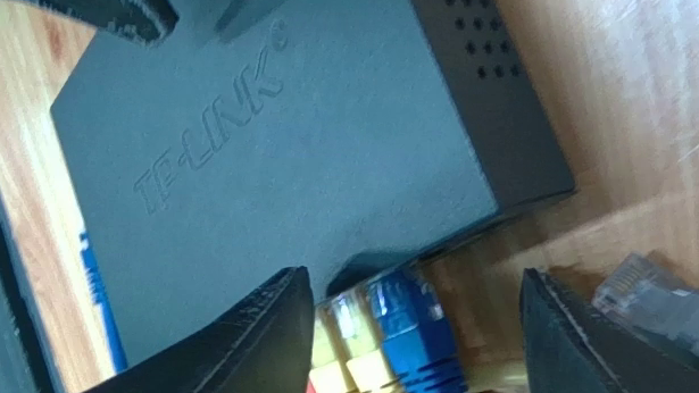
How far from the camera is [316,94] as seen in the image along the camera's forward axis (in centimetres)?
14.8

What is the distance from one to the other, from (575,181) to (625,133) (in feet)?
0.047

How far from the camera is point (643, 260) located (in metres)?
0.128

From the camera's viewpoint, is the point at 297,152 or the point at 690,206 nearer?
the point at 690,206

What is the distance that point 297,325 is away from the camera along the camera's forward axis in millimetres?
130

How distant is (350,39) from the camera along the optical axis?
5.47 inches

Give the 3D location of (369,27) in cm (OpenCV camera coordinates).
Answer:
(0.4, -3.1, 13.4)

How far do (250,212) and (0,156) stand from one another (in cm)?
25.1

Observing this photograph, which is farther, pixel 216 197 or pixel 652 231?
pixel 216 197

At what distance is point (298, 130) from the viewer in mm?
155

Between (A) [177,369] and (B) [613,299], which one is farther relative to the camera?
(B) [613,299]

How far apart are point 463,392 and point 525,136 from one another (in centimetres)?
5.4

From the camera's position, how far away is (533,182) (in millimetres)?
127

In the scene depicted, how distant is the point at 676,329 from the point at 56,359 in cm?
32.9

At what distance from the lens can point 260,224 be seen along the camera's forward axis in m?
0.170

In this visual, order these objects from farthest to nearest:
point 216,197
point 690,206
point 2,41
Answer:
1. point 2,41
2. point 216,197
3. point 690,206

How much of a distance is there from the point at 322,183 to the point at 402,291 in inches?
1.09

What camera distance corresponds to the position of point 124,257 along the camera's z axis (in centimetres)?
22.6

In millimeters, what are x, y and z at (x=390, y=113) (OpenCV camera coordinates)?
(8, -15, 134)

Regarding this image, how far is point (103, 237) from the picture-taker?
0.769ft

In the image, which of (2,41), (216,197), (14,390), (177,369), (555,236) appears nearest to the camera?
(177,369)

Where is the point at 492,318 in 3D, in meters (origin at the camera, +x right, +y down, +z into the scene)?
(0.032, 0.027, 0.161)

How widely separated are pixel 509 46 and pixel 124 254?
0.139 meters
